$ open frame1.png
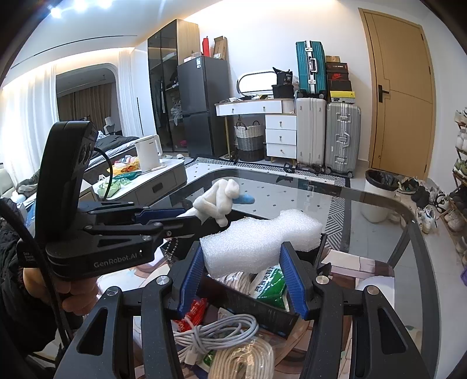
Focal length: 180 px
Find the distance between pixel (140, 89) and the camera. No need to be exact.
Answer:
8 feet
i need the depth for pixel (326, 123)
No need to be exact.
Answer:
5 feet
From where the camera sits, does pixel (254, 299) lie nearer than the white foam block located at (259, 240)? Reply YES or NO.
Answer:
NO
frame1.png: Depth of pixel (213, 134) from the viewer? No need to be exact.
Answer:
7 feet
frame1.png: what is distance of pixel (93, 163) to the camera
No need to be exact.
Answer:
4 feet
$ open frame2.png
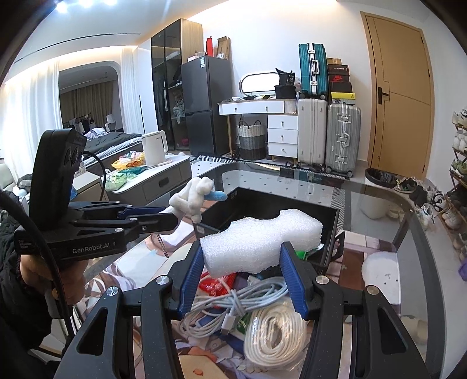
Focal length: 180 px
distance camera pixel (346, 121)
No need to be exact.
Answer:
4 feet
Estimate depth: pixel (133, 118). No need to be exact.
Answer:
9 feet
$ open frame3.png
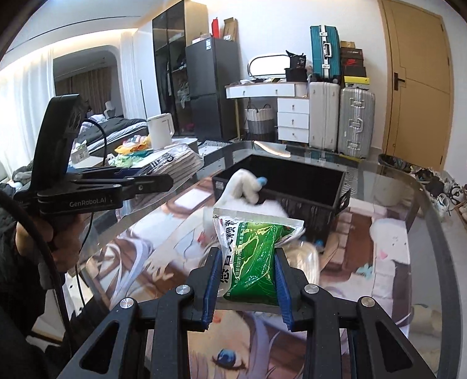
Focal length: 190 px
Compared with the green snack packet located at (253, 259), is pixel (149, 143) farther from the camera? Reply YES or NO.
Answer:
YES
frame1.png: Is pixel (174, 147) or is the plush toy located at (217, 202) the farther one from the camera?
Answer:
pixel (174, 147)
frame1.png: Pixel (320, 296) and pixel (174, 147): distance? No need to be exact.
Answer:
10 feet
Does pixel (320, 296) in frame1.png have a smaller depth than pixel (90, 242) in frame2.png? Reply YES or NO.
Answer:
YES
